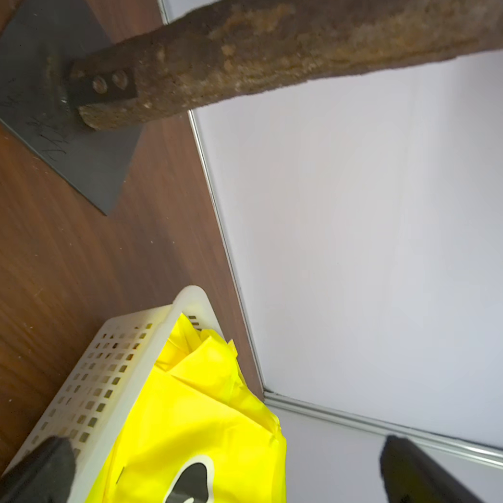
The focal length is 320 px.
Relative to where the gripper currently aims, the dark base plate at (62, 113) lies 13.6 centimeters left and 6.4 centimeters up.
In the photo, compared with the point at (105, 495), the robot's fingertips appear higher.
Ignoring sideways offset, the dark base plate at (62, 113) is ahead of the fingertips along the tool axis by 23.1 centimeters.
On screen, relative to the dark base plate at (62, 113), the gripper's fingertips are lower.
